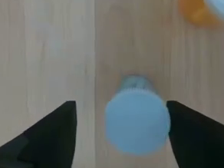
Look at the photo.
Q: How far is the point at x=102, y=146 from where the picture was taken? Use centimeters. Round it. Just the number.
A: 17
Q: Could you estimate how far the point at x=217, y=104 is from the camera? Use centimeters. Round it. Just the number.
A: 16
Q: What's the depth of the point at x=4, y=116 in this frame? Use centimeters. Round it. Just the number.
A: 17
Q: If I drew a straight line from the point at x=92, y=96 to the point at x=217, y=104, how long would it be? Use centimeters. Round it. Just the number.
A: 8
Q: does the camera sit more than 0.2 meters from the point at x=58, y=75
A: No
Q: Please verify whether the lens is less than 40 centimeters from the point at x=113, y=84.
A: Yes
